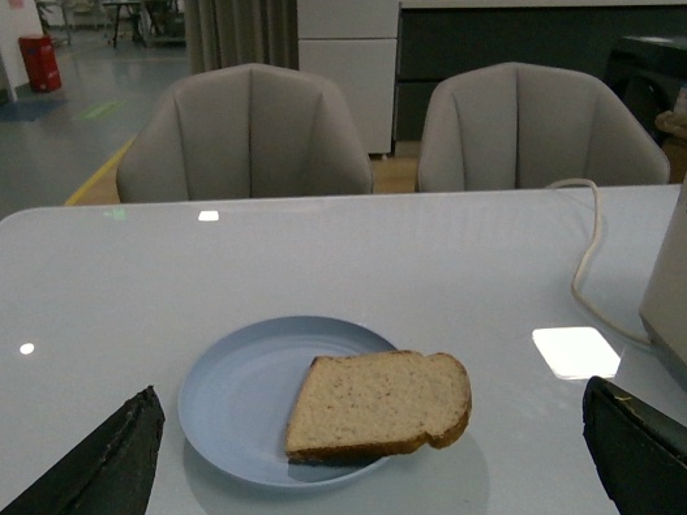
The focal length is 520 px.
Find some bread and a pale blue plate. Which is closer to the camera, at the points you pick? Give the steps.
Bread: pixel (376, 403), depth: about 39.9 cm
Pale blue plate: pixel (239, 395), depth: about 45.2 cm
Compare the depths: 39.9 < 45.2
Closer to the camera: bread
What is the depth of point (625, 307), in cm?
56.1
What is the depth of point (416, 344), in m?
0.516
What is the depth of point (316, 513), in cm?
35.7
